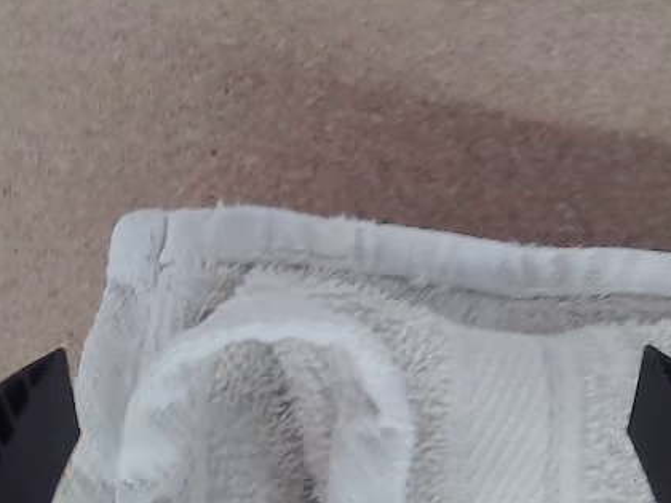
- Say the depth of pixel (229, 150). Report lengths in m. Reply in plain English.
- From where the picture was taken, pixel (229, 150) is about 0.212 meters away.
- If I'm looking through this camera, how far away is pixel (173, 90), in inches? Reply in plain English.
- Pixel (173, 90) lies at roughly 8.4 inches from the camera.
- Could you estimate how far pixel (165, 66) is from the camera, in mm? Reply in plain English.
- The range from the camera to pixel (165, 66) is 215 millimeters.
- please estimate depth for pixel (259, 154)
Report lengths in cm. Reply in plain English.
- In this image, the depth of pixel (259, 154) is roughly 21.1 centimeters.
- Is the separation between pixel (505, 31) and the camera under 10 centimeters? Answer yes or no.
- No
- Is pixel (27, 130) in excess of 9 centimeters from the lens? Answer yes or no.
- Yes
